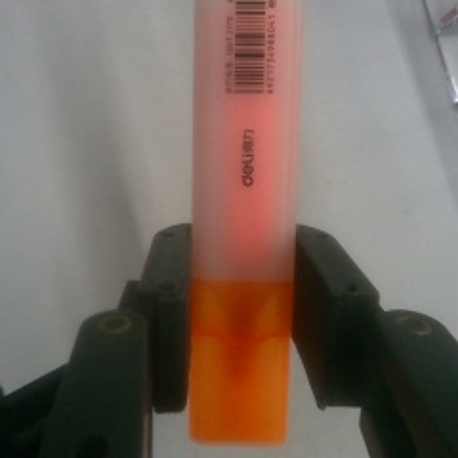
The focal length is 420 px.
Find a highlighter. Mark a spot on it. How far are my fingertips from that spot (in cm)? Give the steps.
Where the fingertips would meet: at (236, 253), depth ≈ 11.2 cm
Highlighter: at (247, 31), depth ≈ 7.6 cm
Forward = object depth - fingertip depth = 7.6 - 11.2 = -3.6 cm
Right of the fingertips ≈ -0.1 cm
Down from the fingertips ≈ -4.3 cm
Distance = √(forward² + right² + down²) = √((-3.6)² + (-0.1)² + (-4.3)²) = 5.6 cm
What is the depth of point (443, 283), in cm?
21.6
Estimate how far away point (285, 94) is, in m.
0.077
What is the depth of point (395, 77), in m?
0.220
